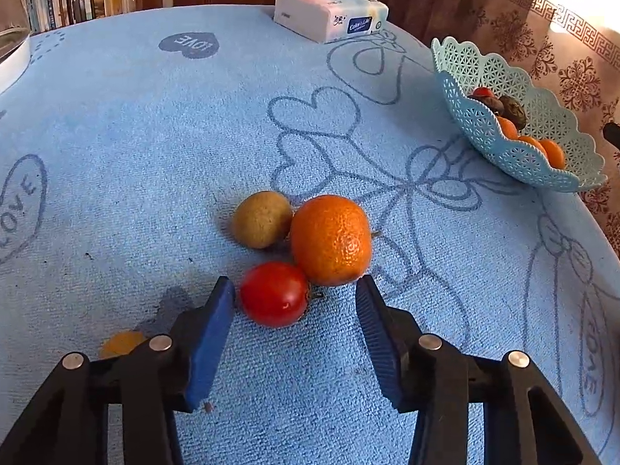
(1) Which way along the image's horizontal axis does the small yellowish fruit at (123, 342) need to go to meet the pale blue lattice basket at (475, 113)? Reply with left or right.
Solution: right
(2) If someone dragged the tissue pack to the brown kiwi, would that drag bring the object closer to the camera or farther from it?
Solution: closer
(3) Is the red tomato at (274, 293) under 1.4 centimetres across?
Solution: no
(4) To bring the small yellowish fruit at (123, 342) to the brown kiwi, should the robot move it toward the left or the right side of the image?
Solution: right
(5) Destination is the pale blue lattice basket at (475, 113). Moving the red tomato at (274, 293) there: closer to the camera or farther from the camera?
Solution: farther
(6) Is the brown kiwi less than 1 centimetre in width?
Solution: no
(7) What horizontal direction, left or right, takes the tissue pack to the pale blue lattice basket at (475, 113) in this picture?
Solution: right
